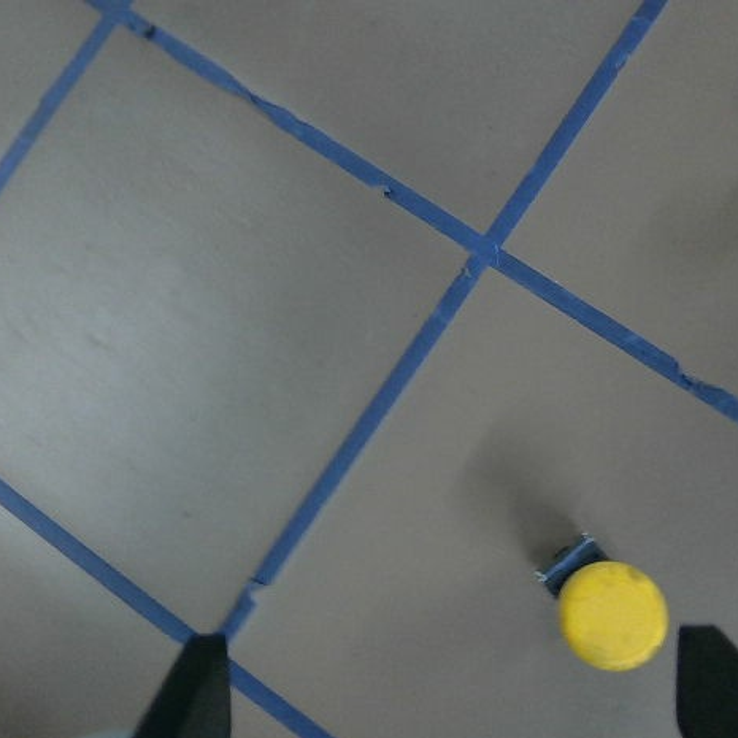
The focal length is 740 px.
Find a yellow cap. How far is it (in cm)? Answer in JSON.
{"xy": [615, 615], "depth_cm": 28.0}
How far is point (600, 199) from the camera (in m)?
0.358
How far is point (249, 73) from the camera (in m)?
0.386
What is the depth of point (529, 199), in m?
0.363
